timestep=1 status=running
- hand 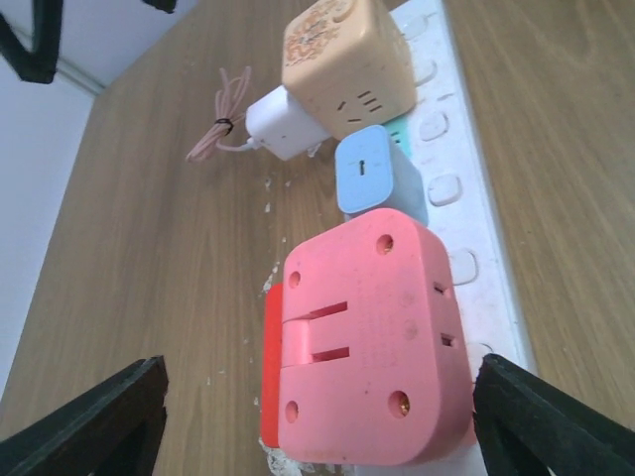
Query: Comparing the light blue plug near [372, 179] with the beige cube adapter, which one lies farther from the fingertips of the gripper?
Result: beige cube adapter
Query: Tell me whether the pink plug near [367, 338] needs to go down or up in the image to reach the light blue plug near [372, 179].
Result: up
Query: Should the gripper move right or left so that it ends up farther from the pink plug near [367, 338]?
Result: left
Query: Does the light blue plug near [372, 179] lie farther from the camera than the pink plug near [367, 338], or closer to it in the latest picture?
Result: farther
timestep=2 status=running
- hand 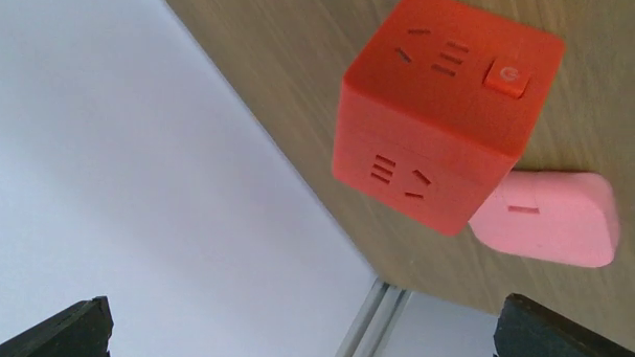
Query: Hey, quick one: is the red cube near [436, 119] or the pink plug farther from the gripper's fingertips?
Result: pink plug
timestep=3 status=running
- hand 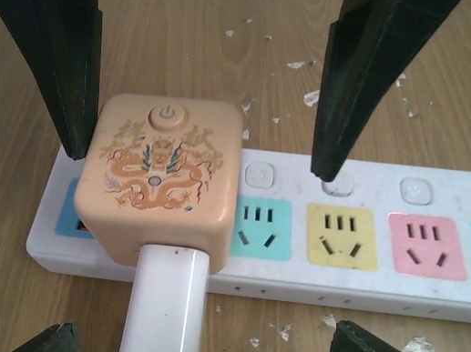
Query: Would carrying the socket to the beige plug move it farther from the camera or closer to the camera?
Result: closer
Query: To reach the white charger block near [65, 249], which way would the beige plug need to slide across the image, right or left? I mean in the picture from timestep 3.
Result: left
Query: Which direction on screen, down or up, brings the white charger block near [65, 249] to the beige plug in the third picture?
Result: up
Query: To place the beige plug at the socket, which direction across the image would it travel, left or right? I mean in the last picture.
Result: right
